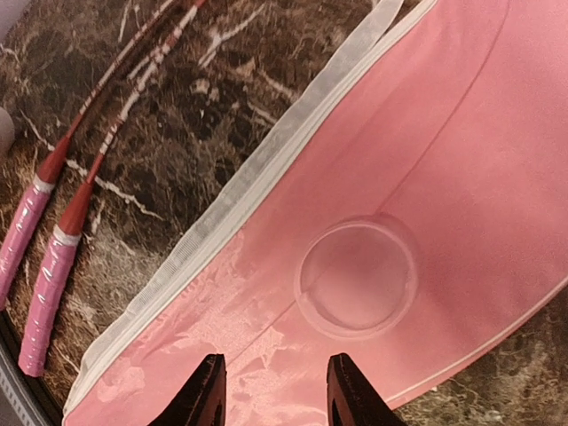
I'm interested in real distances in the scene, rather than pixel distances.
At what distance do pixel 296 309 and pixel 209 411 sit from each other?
94 mm

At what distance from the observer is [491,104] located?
0.145m

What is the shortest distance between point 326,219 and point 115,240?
15.7 centimetres

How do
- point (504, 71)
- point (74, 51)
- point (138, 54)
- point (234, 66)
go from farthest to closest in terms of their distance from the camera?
1. point (74, 51)
2. point (138, 54)
3. point (234, 66)
4. point (504, 71)

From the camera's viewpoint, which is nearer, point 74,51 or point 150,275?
point 150,275

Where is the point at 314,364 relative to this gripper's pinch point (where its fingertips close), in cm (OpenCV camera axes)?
(2.2, 3.5, 6.8)

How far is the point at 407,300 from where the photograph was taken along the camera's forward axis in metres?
0.152

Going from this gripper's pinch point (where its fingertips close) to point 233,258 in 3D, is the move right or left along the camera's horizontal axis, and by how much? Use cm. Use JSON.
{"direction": "left", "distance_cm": 2.4}

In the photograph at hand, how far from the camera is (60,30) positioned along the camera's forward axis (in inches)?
10.60

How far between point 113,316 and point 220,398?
158 millimetres

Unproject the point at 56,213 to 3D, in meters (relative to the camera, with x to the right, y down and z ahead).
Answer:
(-0.202, 0.000, 0.231)

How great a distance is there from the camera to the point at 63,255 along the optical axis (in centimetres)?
20.0

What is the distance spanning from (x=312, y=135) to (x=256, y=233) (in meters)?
0.061

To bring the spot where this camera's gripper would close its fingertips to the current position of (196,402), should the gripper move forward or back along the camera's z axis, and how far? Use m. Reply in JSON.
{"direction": "back", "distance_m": 0.028}

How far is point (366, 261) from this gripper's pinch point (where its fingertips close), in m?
0.085

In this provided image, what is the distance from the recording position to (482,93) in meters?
0.146

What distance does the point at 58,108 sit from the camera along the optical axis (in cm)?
24.7

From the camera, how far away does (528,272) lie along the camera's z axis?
0.455 feet

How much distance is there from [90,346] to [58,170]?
0.509ft

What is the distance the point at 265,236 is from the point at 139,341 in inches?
4.51

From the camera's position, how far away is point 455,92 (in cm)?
14.8

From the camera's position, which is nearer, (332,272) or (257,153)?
(332,272)

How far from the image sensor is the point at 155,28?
0.730 feet

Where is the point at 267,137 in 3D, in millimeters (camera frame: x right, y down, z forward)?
(-5, -47, 184)

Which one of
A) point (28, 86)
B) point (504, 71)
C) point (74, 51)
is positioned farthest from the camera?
point (28, 86)

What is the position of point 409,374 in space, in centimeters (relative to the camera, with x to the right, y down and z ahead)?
(7.6, 9.2, 14.6)

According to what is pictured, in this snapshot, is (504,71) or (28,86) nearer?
(504,71)
